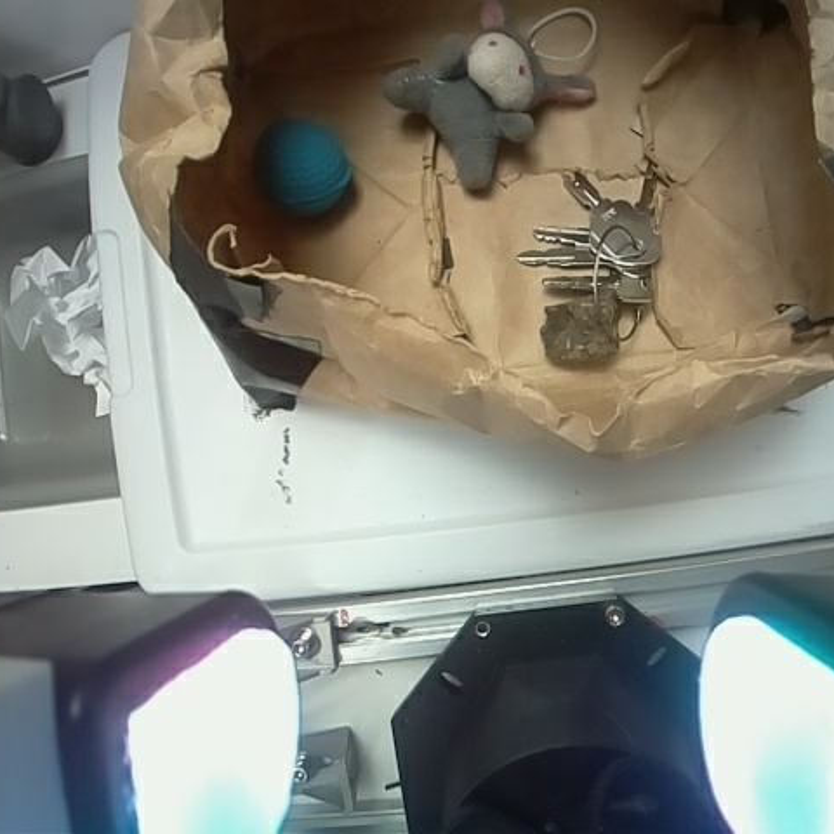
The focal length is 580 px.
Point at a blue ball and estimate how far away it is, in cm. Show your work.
Pixel: (304, 167)
Edges: (304, 119), (304, 216)
Apparent size = 216 - 119 = 97 px
True size ≈ 4.3 cm
Depth = focal length · true size / apparent size = 580 · 4.3 / 97 = 25.7 cm
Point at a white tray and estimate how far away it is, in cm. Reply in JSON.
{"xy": [523, 504], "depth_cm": 27.1}
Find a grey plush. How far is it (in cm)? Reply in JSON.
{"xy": [476, 91], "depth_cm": 24.0}
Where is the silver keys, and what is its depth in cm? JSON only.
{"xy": [593, 247], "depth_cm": 26.5}
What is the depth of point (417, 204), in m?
0.268
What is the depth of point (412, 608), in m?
0.270
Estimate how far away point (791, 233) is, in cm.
25.8
